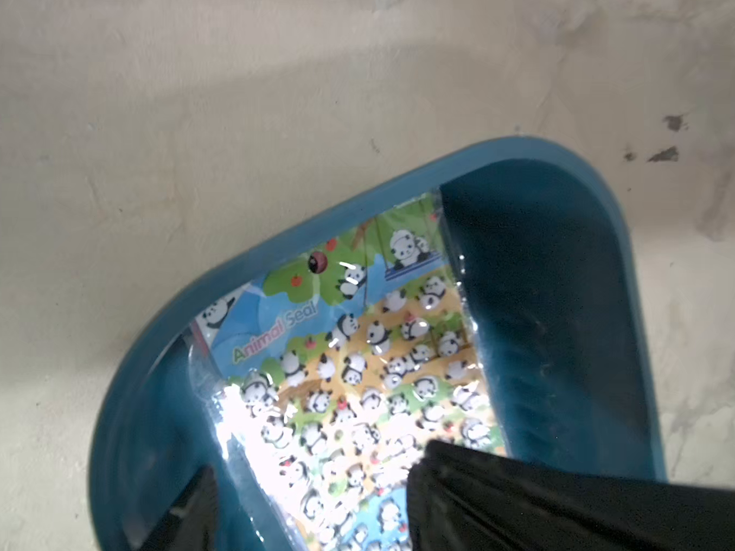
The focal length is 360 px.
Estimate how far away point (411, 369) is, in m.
0.156
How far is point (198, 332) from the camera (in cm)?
12.7
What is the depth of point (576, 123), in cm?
18.6
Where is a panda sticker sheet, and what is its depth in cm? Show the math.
Position in the image: (340, 347)
Edges: (255, 475), (481, 370)
Size in the image = √((481 - 255)² + (475 - 370)²) = 249 px
Actual size ≈ 10.7 cm
Depth = focal length × actual size / size in the image = 360 × 10.7 / 249 = 15.5 cm
